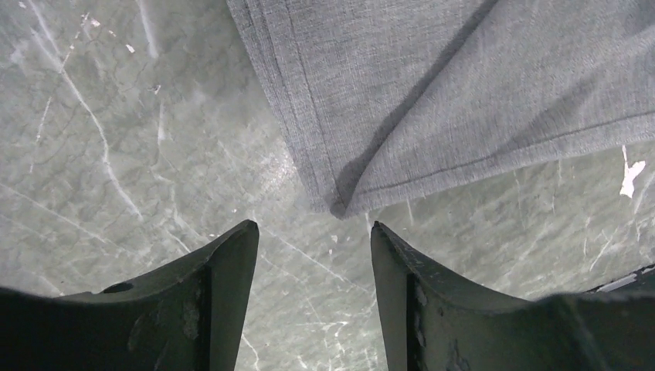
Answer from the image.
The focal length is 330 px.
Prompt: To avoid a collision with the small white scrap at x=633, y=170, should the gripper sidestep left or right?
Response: Left.

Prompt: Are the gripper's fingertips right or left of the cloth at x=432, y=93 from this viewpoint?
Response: Left.

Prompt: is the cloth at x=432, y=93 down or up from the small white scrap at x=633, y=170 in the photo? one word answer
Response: Up.

